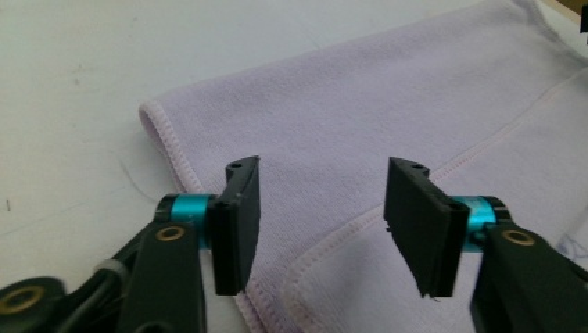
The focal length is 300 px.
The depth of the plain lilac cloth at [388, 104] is 0.20 m.
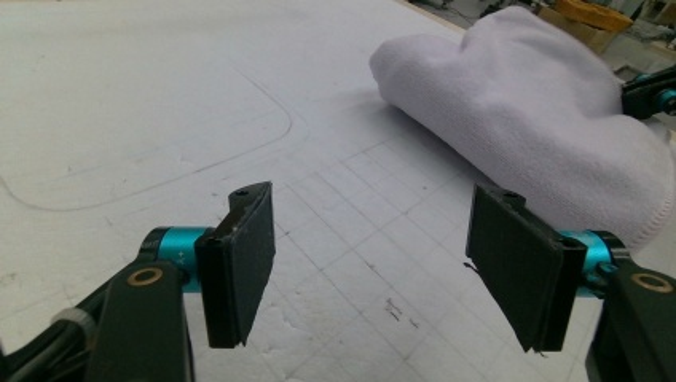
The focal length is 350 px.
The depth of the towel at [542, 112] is 0.21 m.
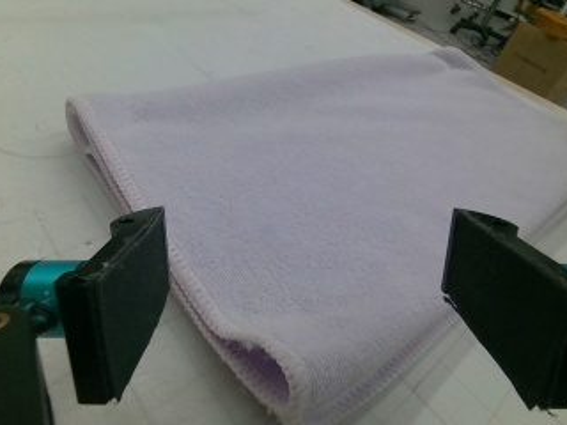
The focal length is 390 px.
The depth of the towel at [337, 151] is 0.23 m.
